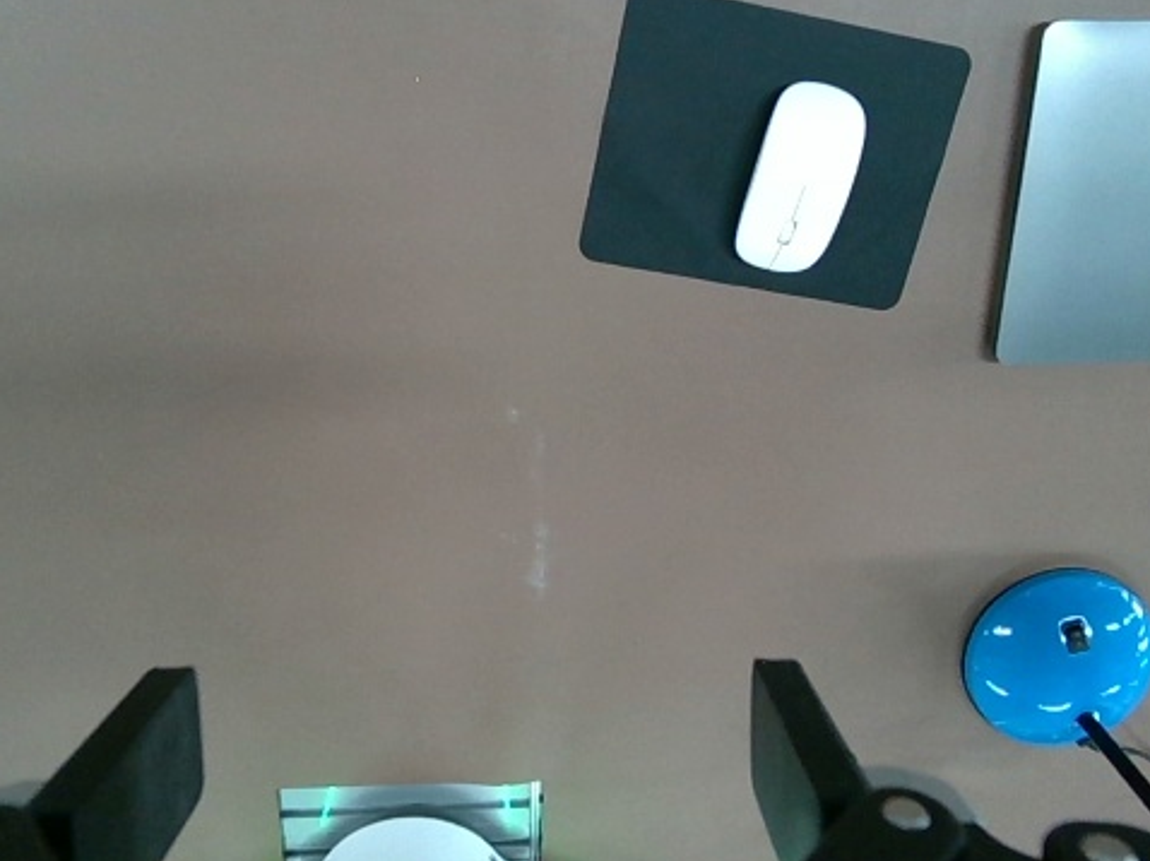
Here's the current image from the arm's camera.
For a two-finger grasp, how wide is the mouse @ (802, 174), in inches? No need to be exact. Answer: 2
